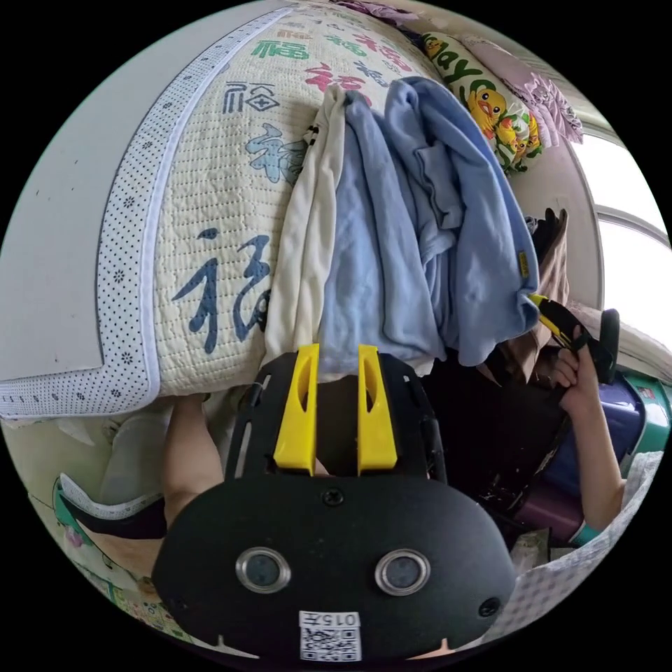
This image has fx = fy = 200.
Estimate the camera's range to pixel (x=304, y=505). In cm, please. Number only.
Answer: 4.4
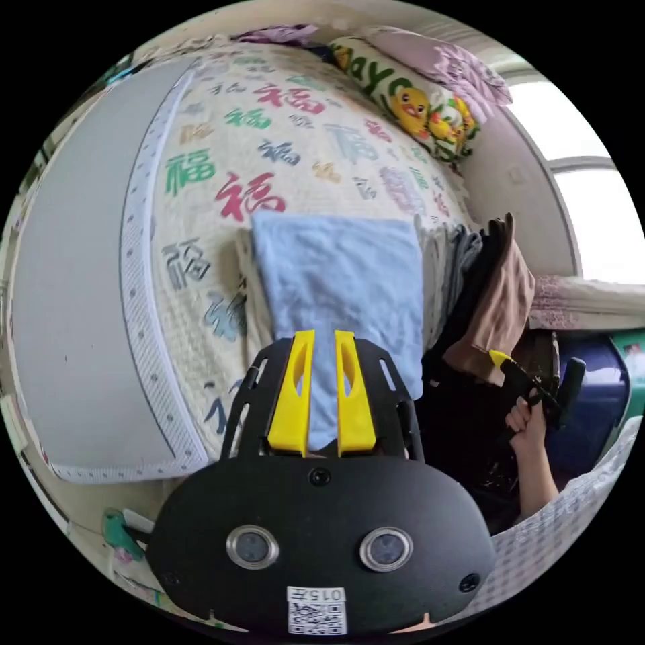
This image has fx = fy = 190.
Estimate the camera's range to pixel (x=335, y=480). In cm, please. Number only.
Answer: 4.5
